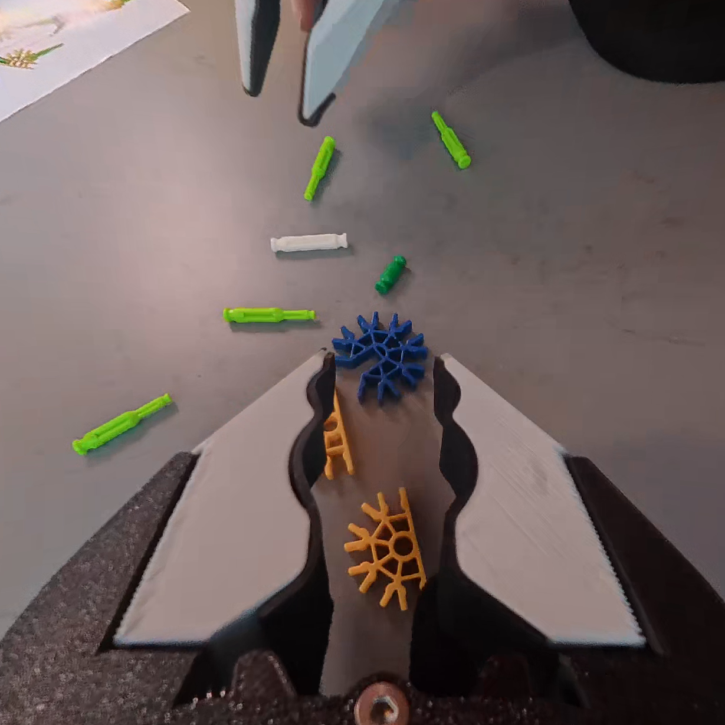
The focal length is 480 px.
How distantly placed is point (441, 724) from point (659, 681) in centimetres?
2.9

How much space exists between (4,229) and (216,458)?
0.22 meters

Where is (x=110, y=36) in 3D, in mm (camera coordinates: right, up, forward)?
(-144, 185, 309)

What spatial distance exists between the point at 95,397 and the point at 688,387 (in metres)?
0.23

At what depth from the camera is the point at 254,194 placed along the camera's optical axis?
0.783 feet

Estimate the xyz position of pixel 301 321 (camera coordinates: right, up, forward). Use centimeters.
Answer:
(-2.4, 1.5, 20.1)

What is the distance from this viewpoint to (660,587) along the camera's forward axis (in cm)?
6.4

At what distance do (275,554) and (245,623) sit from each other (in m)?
0.01

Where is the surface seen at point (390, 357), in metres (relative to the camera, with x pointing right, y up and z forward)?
(0.012, 0.000, 0.184)

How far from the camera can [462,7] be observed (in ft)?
0.97

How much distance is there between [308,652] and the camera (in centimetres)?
13.9

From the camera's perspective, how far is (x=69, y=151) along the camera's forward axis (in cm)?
26.5

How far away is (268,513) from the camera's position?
0.08 meters

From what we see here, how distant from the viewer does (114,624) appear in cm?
6.4

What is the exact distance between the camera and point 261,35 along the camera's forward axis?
0.656 ft

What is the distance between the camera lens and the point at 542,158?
0.23 meters
